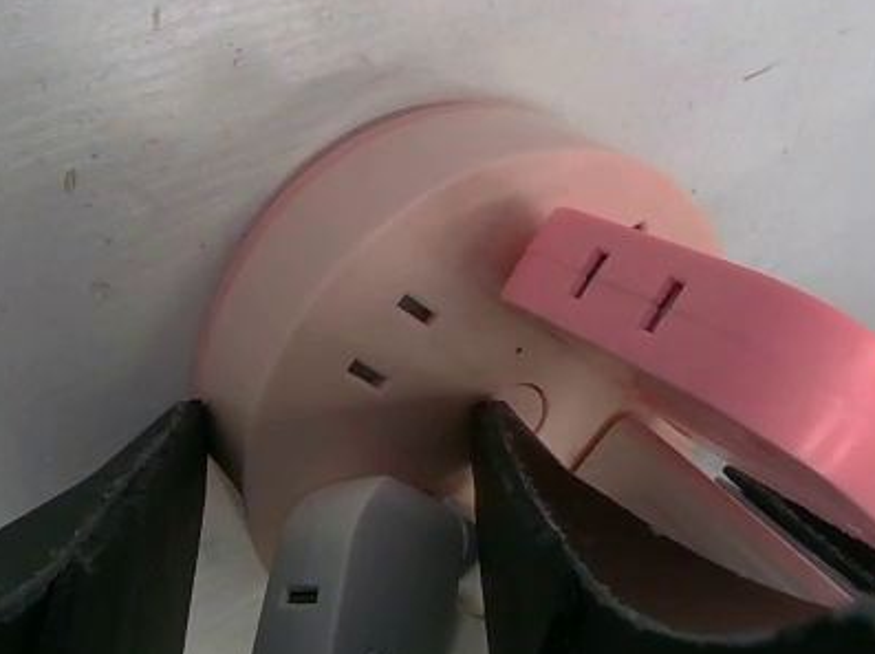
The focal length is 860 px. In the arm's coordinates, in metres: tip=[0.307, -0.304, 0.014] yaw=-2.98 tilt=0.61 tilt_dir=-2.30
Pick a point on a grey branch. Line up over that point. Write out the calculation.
Grey branch: pixel (342, 635)
Where the gripper would land: (341, 408)
Offset right in the picture ≈ -0.021 m
Offset up in the picture ≈ -0.003 m
Picture right, in the arm's axes = (cos(yaw), sin(yaw)) = (cos(-2.98), sin(-2.98)) = (-0.987, -0.161)
Picture up, in the arm's axes = (-sin(yaw), cos(yaw)) = (0.161, -0.987)
Move = offset right × picture right + offset up × picture up = -0.021 × (-0.987, -0.161) + (-0.003) × (0.161, -0.987) = (0.020, 0.006) m
Target = tip + move = (0.307, -0.304) + (0.020, 0.006) = (0.327, -0.298) m
Distance to move = √(0.020² + 0.006²) = 0.021 m
Lined up before the move (within 0.02 m)? 0.021 ≥ 0.02, so no
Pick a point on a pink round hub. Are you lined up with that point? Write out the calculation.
Pink round hub: pixel (397, 238)
Where the gripper would land: (341, 408)
Offset right in the picture ≈ 0.004 m
Offset up in the picture ≈ 0.036 m
Picture right, in the arm's axes = (cos(yaw), sin(yaw)) = (cos(-2.98), sin(-2.98)) = (-0.987, -0.161)
Picture up, in the arm's axes = (-sin(yaw), cos(yaw)) = (0.161, -0.987)
Move = offset right × picture right + offset up × picture up = 0.004 × (-0.987, -0.161) + 0.036 × (0.161, -0.987) = (0.002, -0.036) m
Target = tip + move = (0.307, -0.304) + (0.002, -0.036) = (0.309, -0.340) m
Distance to move = √(0.002² + (-0.036)²) = 0.036 m
Lined up (within 0.02 m)? 0.036 ≥ 0.02, so no
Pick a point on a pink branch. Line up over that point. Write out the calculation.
Pink branch: pixel (750, 371)
Where the gripper would land: (341, 408)
Offset right in the picture ≈ 0.022 m
Offset up in the picture ≈ 0.035 m
Picture right, in the arm's axes = (cos(yaw), sin(yaw)) = (cos(-2.98), sin(-2.98)) = (-0.987, -0.161)
Picture up, in the arm's axes = (-sin(yaw), cos(yaw)) = (0.161, -0.987)
Move = offset right × picture right + offset up × picture up = 0.022 × (-0.987, -0.161) + 0.035 × (0.161, -0.987) = (-0.016, -0.038) m
Target = tip + move = (0.307, -0.304) + (-0.016, -0.038) = (0.291, -0.342) m
Distance to move = √((-0.016)² + (-0.038)²) = 0.041 m
Lined up before the move (within 0.02 m)? 0.041 ≥ 0.02, so no
